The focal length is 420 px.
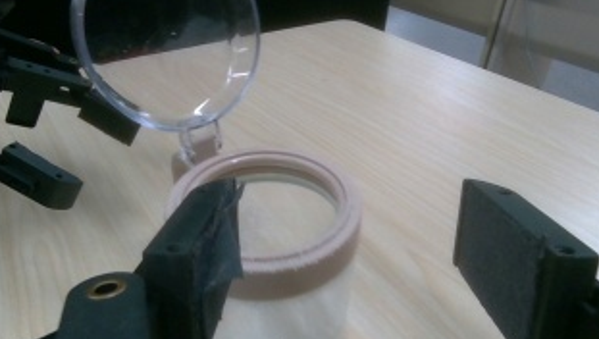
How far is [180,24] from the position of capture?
18.8 centimetres

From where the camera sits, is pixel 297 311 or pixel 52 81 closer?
pixel 297 311

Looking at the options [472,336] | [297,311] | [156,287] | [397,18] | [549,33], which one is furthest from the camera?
[397,18]

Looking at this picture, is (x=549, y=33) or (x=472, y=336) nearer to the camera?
(x=472, y=336)

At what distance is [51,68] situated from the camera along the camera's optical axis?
0.283 m

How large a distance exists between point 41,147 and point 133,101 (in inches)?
9.71

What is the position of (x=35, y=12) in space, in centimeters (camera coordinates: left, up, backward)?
(49.5, 29.5, -79.9)

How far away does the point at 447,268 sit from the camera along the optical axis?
261 millimetres

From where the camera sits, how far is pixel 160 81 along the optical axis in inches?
7.33

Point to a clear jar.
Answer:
(272, 295)

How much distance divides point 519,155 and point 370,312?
231mm

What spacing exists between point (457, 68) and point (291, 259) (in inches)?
18.78

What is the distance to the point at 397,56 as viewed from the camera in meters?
0.570

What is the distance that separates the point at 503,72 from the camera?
1677 mm

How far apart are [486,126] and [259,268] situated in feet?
1.151

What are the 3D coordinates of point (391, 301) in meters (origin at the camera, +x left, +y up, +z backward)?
(-0.054, -0.077, -0.240)

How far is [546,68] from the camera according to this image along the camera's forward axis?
1562mm

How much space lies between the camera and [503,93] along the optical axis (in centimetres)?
48.2
